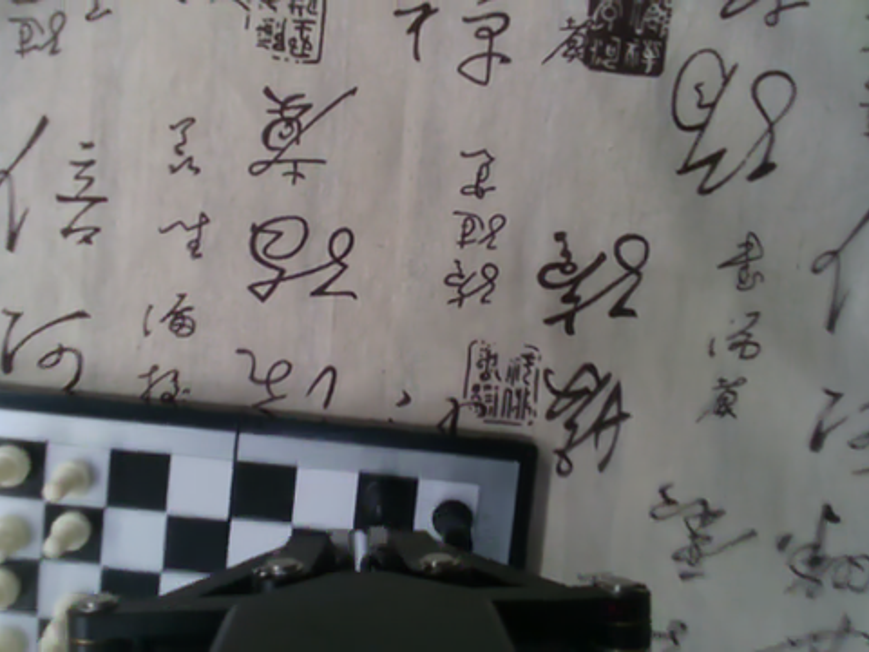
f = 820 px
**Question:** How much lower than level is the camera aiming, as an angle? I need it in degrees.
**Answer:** 82 deg

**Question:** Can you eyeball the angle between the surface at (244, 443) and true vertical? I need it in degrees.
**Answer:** 88 deg

